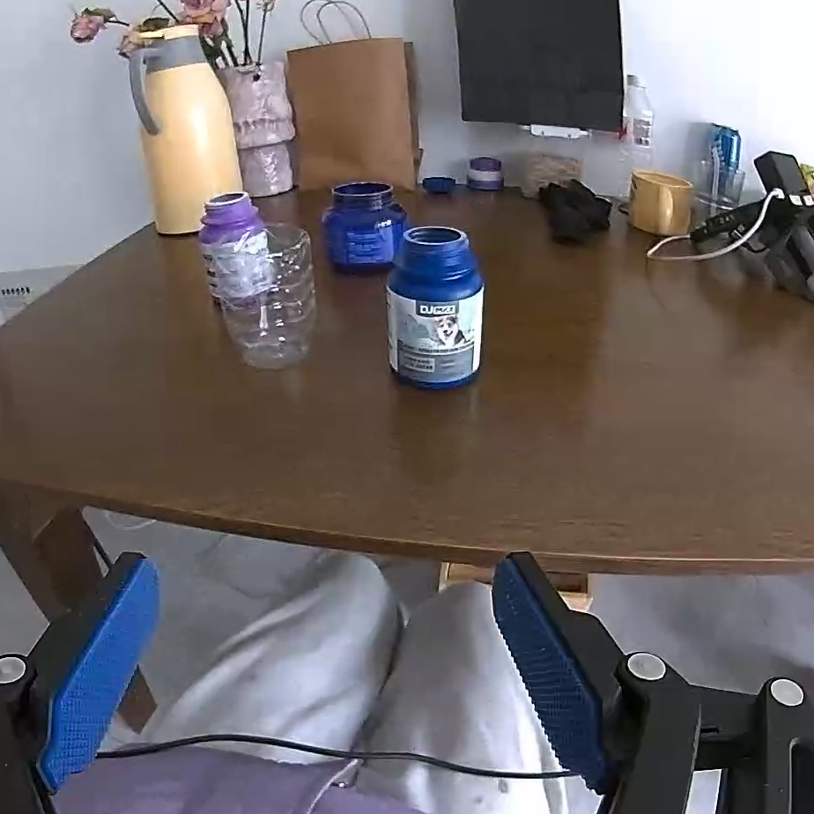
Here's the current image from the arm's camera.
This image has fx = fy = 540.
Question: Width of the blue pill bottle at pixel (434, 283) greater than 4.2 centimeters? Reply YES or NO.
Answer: YES

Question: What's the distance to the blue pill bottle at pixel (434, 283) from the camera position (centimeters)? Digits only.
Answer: 32

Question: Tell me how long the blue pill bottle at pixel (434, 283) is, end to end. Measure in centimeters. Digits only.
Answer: 10

